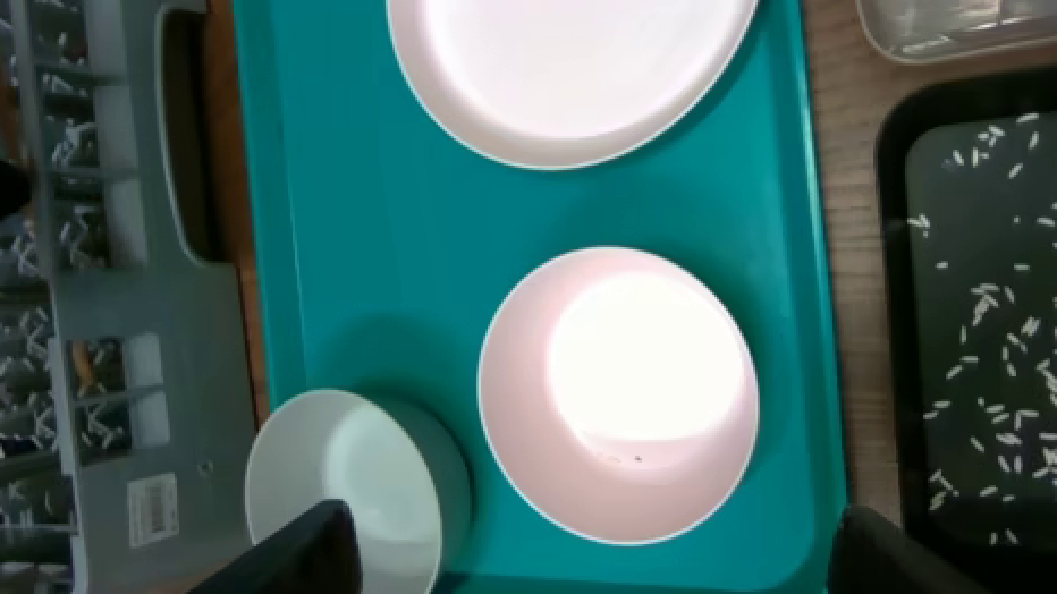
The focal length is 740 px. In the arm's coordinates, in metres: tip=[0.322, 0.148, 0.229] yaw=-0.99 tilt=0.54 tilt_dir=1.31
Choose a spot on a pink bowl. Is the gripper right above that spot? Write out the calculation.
Pink bowl: at (620, 379)
Where the gripper would land: (794, 340)
Gap right in the picture ≈ -0.076 m
Gap up in the picture ≈ -0.022 m
Picture right, in the arm's axes = (cos(yaw), sin(yaw)) = (cos(-0.99), sin(-0.99)) = (0.549, -0.836)
Picture up, in the arm's axes = (-sin(yaw), cos(yaw)) = (0.836, 0.549)
Move = gap right · picture right + gap up · picture up = -0.076 · (0.549, -0.836) + (-0.022) · (0.836, 0.549) = (-0.060, 0.051) m
Target = tip + move = (0.322, 0.148) + (-0.060, 0.051) = (0.262, 0.199) m
Distance to move = √((-0.060)² + 0.051²) = 0.079 m
Lined up (within 0.02 m)? 0.079 ≥ 0.02, so no
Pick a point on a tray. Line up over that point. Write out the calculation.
Tray: at (407, 227)
Where the gripper would land: (794, 340)
Gap right in the picture ≈ -0.199 m
Gap up in the picture ≈ 0.048 m
Picture right, in the arm's axes = (cos(yaw), sin(yaw)) = (cos(-0.99), sin(-0.99)) = (0.549, -0.836)
Picture up, in the arm's axes = (-sin(yaw), cos(yaw)) = (0.836, 0.549)
Move = gap right · picture right + gap up · picture up = -0.199 · (0.549, -0.836) + 0.048 · (0.836, 0.549) = (-0.069, 0.193) m
Target = tip + move = (0.322, 0.148) + (-0.069, 0.193) = (0.253, 0.341) m
Distance to move = √((-0.069)² + 0.193²) = 0.205 m
Lined up before moving (within 0.02 m)? 0.205 ≥ 0.02, so no
